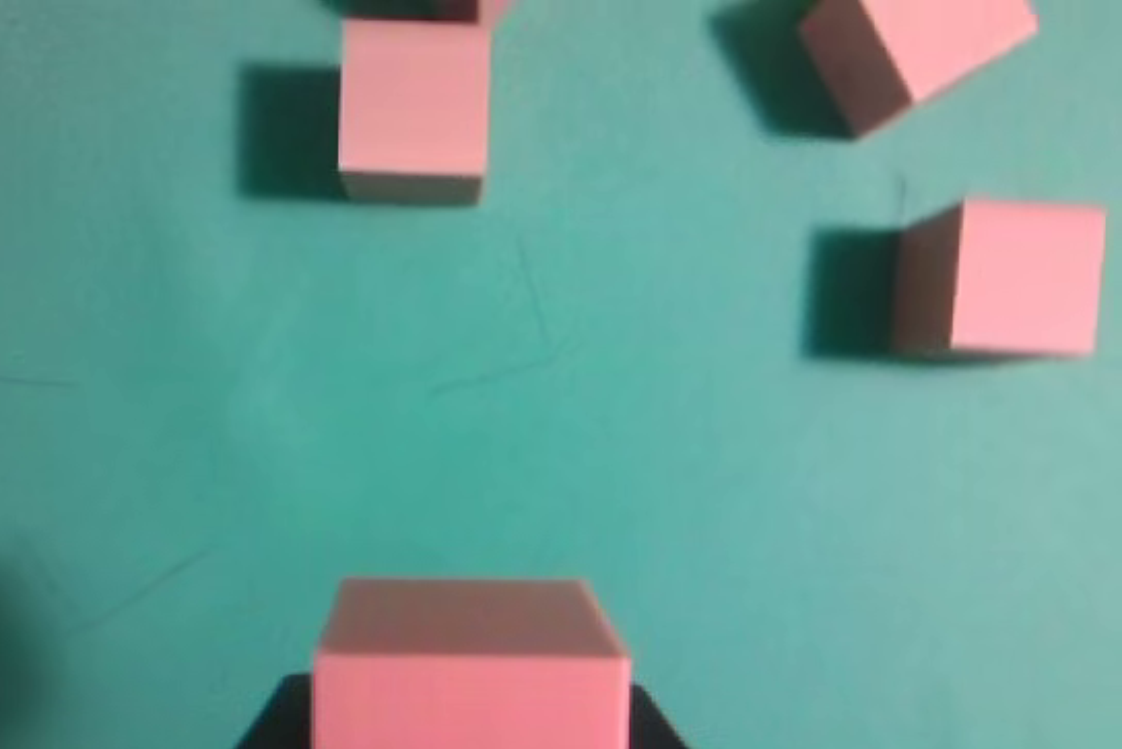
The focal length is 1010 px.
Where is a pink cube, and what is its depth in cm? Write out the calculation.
Position in the image: (1001, 277)
Endpoints: (999, 352), (1001, 202)
Size in pixels = sqrt((1001 - 999)**2 + (352 - 202)**2) = 150 px
Real size ~ 3.2 cm
Depth = focal length * real size / size in pixels = 1010 * 3.2 / 150 = 21.5 cm
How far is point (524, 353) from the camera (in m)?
0.241
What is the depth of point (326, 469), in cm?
24.0
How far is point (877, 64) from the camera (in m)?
0.218
